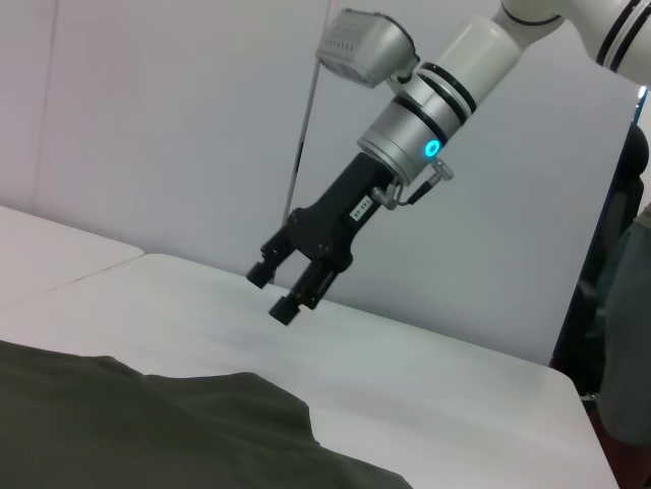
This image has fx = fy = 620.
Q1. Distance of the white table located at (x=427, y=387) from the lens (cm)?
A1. 65.7 cm.

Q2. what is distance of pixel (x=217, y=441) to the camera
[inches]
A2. 18.0 in.

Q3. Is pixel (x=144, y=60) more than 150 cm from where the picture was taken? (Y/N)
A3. N.

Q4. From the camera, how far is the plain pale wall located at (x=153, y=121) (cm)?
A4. 87.5 cm.

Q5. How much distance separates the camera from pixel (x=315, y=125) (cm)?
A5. 82.9 cm.

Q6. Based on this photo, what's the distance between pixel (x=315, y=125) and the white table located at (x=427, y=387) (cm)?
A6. 37.5 cm.

